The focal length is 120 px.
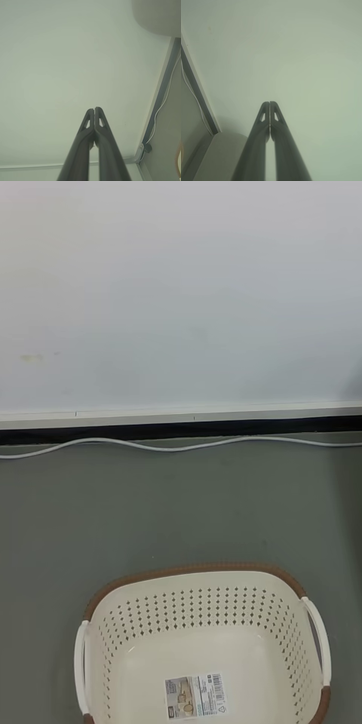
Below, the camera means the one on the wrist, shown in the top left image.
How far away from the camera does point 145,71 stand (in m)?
0.685

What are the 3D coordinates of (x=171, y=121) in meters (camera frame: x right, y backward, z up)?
(0.460, -0.682, -0.178)

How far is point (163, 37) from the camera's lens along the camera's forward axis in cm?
61.2

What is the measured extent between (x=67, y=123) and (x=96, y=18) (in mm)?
591

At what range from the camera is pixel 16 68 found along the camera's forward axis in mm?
604

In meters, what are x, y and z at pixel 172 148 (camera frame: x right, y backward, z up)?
(0.463, -0.660, -0.324)

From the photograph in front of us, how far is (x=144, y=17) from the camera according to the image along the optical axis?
344mm

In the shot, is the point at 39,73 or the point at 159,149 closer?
the point at 39,73

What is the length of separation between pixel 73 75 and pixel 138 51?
0.354m

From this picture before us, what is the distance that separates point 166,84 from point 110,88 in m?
0.333

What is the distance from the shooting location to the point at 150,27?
356 millimetres

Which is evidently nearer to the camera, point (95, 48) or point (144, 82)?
point (95, 48)

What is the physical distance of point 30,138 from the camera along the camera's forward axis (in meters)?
0.801

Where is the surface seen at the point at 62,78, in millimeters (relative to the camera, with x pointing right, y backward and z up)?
(-144, -655, 60)

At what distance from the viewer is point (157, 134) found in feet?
2.616

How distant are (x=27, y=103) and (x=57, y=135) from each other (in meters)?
0.295

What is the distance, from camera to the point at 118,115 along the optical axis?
800 mm

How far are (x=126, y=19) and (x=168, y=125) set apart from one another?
615 mm

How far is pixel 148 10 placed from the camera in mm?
311

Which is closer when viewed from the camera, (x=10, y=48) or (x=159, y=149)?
(x=10, y=48)

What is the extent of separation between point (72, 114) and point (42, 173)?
54.7cm
